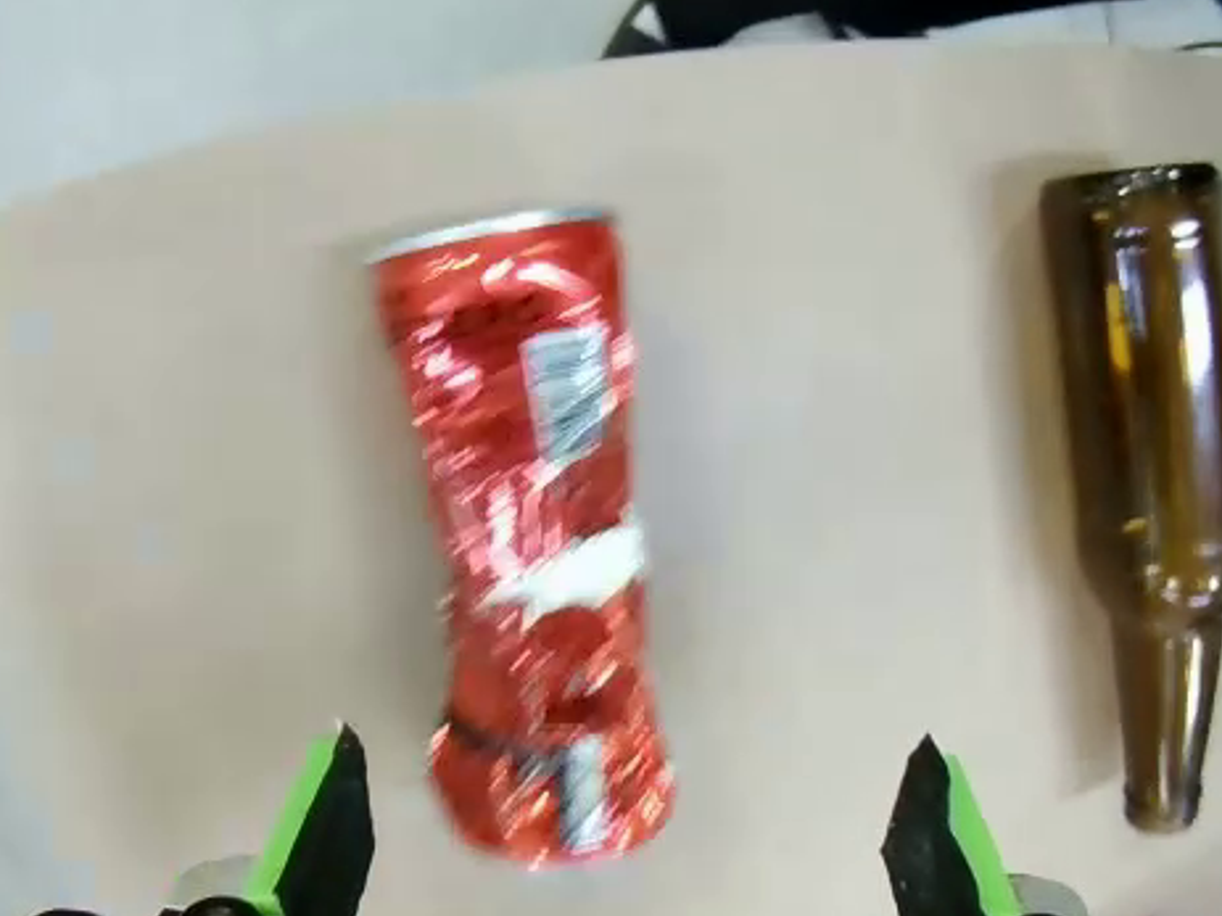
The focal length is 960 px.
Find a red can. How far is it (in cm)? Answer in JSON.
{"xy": [502, 310], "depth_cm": 17.0}
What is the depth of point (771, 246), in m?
0.225
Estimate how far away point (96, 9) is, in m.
0.895
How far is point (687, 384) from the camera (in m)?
0.228
